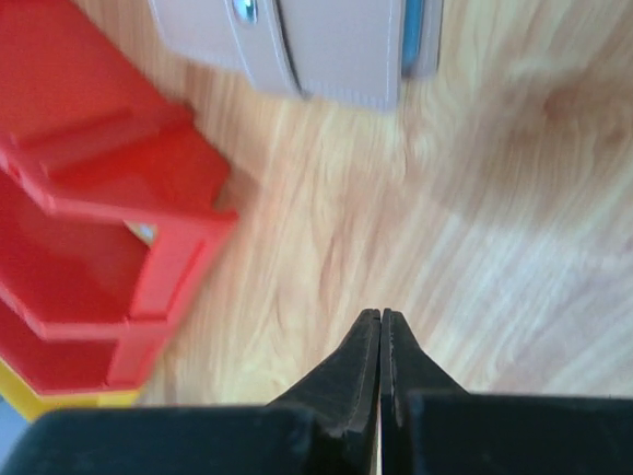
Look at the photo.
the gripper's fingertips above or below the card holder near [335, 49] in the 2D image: below
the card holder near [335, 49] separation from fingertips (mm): 82
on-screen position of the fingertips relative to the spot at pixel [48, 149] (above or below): below
